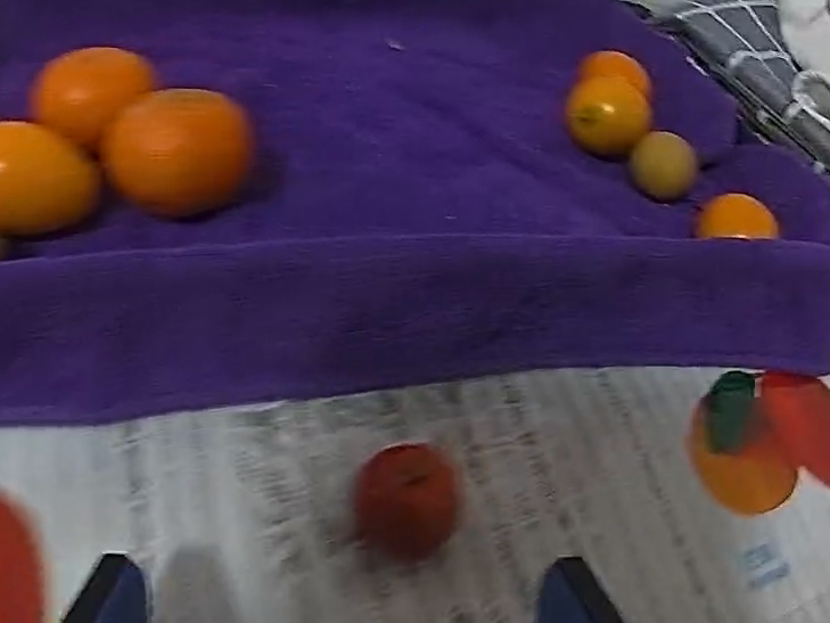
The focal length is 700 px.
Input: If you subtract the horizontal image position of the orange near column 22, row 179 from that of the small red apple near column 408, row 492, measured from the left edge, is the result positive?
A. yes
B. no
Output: A
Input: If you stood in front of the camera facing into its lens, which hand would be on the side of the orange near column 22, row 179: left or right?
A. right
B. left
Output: A
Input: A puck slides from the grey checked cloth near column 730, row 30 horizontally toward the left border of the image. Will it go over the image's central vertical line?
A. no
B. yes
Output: B
